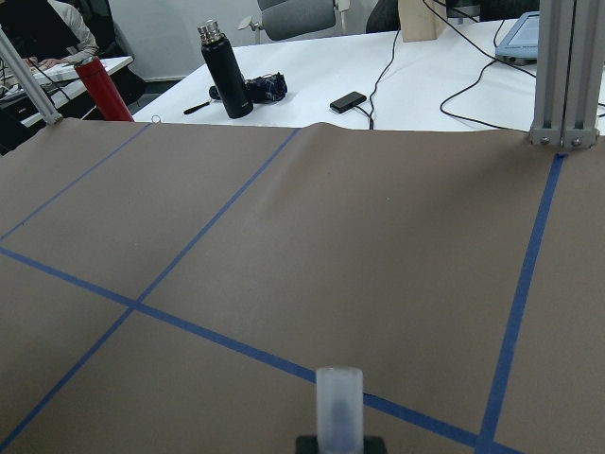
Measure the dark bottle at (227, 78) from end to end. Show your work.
True span ≈ 22.8 cm
Opposite edges: (205, 23), (242, 116)
Apparent span = √((242 − 205)² + (116 − 23)²) = 100 px
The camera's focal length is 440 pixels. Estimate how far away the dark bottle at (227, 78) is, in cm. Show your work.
Depth = focal length × true span ÷ apparent span = 440 × 22.8 ÷ 100 = 100.3 cm
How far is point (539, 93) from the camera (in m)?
0.49
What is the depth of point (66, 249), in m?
0.67
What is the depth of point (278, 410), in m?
0.37
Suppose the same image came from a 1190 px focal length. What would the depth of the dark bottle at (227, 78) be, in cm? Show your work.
Depth = focal length × true span ÷ apparent span = 1190 × 22.8 ÷ 100 = 271.3 cm
